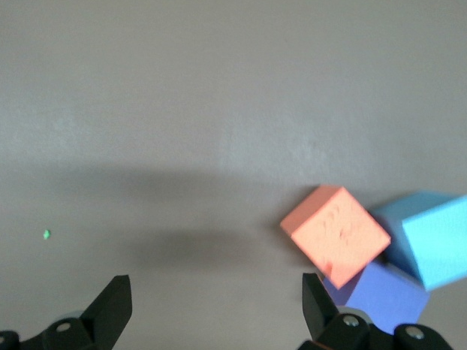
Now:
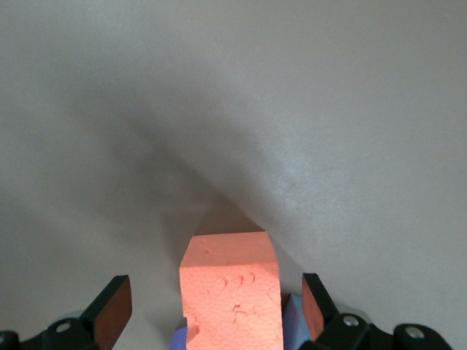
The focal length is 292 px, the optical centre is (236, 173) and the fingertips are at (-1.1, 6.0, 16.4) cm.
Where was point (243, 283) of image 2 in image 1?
[334, 217]
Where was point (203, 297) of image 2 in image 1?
[317, 243]
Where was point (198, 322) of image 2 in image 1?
[327, 261]
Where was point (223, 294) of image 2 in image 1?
[327, 232]
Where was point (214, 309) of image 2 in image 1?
[329, 246]
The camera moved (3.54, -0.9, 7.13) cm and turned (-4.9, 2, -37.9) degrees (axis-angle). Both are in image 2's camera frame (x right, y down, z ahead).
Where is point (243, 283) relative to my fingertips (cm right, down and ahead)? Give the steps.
In image 1: (334, 217)
Lens distortion: small
Corrected for the turn = (334, 217) rotated by (4.9, -2, 37.9) degrees = (283, 239)
Parallax in y = 239 − 283 = -44 px
Pixels from centre = 239 − 173 = 66 px
Depth = (focal length × move down − pixels from centre × move ahead) / parallax = (292 × (-0.9) − 66 × 7.13) / (-44) = (-262.8 − 470.58) / (-44) = -733.38 / (-44) = 16.7 cm
Right of the camera = (x − centre x) × depth / focal length = (243 − 236) × 16.7 / 292 = 0.4 cm
Down from the camera = (y − centre y) × depth / focal length = (283 − 173) × 16.7 / 292 = 6.3 cm
From the fingertips = (right, down, depth) − fingertips = (0.4, 6.3, 16.7) − (-1.1, 6.0, 16.4) = (1.5, 0.3, 0.3) cm
Between the fingers? yes
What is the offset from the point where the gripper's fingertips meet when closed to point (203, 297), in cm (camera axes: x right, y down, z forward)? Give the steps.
In image 1: (317, 243)
Lens distortion: small
Corrected for the turn = (317, 243) rotated by (4.9, -2, 37.9) degrees = (255, 249)
Parallax in x = 255 − 203 = 52 px
Pixels from centre = 255 − 236 = 19 px
Depth = (focal length × move right − pixels from centre × move ahead) / parallax = (292 × 3.54 − 19 × 7.13) / 52 = (1033.68 − 135.47) / 52 = 898.21 / 52 = 17.3 cm
Right of the camera = (x − centre x) × depth / focal length = (203 − 236) × 17.3 / 292 = -2.0 cm
Down from the camera = (y − centre y) × depth / focal length = (297 − 173) × 17.3 / 292 = 7.3 cm
From the fingertips = (right, down, depth) − fingertips = (-2.0, 7.3, 17.3) − (-1.1, 6.0, 16.4) = (-0.9, 1.3, 0.9) cm
Between the fingers? maybe
